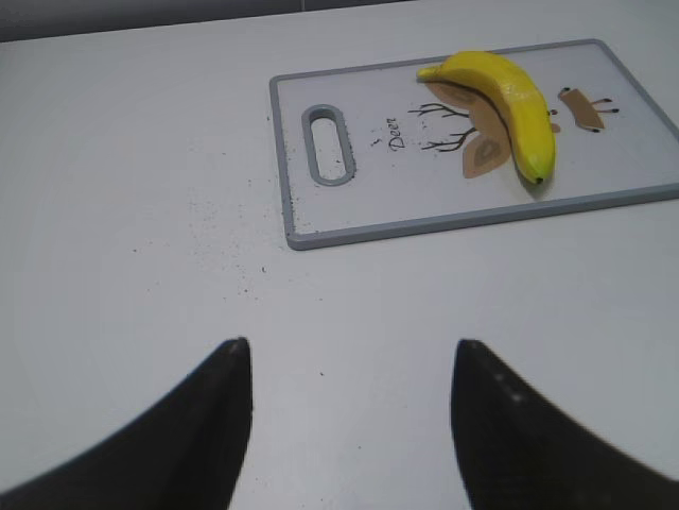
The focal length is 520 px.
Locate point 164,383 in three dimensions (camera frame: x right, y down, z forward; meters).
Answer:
(-0.121, 0.097, 0.357)

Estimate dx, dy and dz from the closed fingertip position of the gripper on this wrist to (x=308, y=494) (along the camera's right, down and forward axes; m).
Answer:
(-0.022, 0.117, 0.188)

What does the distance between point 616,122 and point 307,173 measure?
0.287 meters

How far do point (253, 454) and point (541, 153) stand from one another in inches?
12.34

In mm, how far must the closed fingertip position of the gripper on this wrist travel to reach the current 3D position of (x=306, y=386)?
239

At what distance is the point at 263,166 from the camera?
0.482 meters

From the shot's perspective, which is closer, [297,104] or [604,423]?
[604,423]

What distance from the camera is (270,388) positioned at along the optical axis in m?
0.349

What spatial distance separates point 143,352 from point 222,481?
30.2 cm

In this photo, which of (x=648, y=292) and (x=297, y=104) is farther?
(x=297, y=104)

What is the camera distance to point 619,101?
50.0 cm

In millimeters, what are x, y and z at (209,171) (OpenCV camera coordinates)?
(-123, -63, 483)

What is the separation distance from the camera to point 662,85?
51.3 cm

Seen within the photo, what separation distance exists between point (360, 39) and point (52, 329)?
1.419ft

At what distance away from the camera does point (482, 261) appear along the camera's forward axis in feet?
1.314

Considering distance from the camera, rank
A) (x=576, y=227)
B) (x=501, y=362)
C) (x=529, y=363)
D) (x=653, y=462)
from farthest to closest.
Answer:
(x=576, y=227) → (x=529, y=363) → (x=653, y=462) → (x=501, y=362)

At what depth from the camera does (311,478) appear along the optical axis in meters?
0.313

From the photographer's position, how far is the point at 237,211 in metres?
0.450

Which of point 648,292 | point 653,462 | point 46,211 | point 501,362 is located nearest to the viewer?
point 501,362

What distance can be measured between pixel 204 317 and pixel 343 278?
10.7cm

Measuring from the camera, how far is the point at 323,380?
0.350 meters

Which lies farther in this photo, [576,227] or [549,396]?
[576,227]

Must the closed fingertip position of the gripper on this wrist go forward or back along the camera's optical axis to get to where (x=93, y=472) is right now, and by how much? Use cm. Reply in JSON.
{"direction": "back", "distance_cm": 5.2}

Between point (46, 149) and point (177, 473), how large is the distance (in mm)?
533

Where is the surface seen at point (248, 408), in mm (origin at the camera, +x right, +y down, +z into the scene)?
(-21, 37, 116)

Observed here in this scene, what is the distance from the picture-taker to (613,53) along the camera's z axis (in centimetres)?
54.8

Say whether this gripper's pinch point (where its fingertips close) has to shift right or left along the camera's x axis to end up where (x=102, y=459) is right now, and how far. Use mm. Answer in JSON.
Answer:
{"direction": "left", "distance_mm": 35}
